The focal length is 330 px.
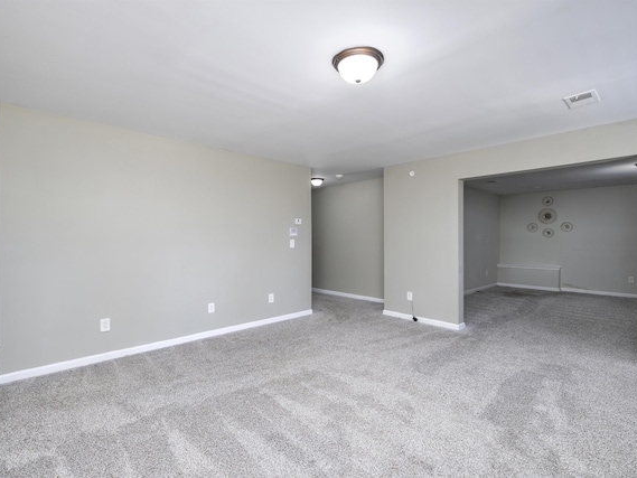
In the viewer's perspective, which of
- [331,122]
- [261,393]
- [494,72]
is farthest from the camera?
[331,122]

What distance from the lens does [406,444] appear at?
195 cm

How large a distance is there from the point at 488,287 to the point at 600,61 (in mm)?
6626

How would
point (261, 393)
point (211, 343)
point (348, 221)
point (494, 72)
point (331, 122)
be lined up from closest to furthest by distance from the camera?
1. point (494, 72)
2. point (261, 393)
3. point (331, 122)
4. point (211, 343)
5. point (348, 221)

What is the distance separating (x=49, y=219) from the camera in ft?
10.1

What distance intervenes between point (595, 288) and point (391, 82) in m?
7.51

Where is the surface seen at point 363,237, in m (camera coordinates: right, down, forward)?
(0.90, -0.02, 6.49)

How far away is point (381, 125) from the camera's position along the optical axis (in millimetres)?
3291

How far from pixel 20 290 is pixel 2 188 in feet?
2.95

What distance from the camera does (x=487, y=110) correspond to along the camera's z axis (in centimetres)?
287

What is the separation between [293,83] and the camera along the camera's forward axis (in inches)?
95.3

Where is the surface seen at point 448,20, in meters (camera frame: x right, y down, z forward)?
(0.69, -1.15, 1.70)

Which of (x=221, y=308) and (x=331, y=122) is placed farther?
(x=221, y=308)

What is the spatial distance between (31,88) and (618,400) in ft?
16.8

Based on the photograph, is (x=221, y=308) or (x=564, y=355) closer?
(x=564, y=355)

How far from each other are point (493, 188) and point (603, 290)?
318 centimetres

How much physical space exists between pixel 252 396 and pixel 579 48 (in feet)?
10.6

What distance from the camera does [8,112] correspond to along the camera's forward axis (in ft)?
9.48

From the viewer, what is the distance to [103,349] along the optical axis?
3.37 metres

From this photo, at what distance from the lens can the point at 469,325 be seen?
4576 mm

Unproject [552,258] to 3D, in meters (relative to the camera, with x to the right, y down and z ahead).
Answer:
(5.52, 0.45, 7.53)

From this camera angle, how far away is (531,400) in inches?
96.9

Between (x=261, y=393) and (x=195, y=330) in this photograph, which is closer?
(x=261, y=393)
